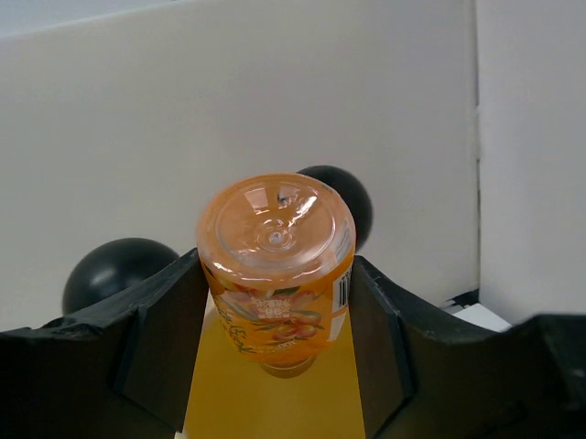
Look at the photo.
- How far is the orange bottle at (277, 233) from the end of the gripper fingers? Tell me briefly.
- Estimated at 2.8 cm.
